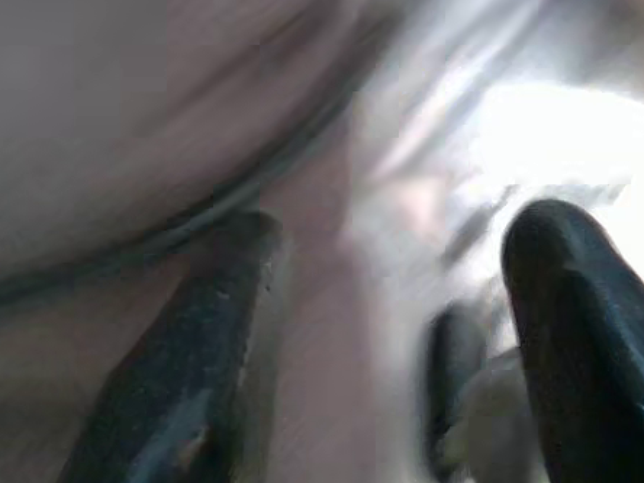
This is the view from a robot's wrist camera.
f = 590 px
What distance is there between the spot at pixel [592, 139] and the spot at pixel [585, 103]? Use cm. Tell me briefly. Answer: About 3.9cm, straight-line.
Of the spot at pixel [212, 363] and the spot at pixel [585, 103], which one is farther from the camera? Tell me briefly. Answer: the spot at pixel [585, 103]
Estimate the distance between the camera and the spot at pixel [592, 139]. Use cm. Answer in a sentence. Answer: The spot at pixel [592, 139] sits about 59.5cm away.
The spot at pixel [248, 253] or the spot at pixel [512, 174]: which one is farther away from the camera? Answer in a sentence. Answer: That would be the spot at pixel [512, 174].
